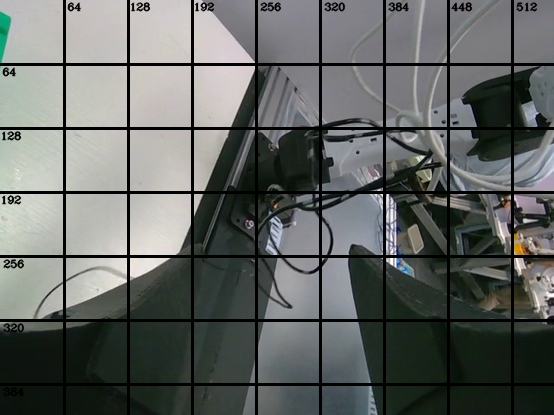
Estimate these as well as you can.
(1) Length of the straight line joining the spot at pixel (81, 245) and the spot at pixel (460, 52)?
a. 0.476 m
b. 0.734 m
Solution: b
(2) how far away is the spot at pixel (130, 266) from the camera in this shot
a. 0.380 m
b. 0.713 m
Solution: a
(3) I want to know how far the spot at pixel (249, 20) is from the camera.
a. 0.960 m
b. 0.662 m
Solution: b
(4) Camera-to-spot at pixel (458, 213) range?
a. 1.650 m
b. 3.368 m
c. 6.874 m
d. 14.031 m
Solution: b
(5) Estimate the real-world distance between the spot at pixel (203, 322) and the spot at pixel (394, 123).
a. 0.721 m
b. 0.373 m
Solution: b
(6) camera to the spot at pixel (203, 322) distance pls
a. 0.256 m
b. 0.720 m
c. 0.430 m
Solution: c
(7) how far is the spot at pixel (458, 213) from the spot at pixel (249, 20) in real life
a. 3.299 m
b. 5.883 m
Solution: a
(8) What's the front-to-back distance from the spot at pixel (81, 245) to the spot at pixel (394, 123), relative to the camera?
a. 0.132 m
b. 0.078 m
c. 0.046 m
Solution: a
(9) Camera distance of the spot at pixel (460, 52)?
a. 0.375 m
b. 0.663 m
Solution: b
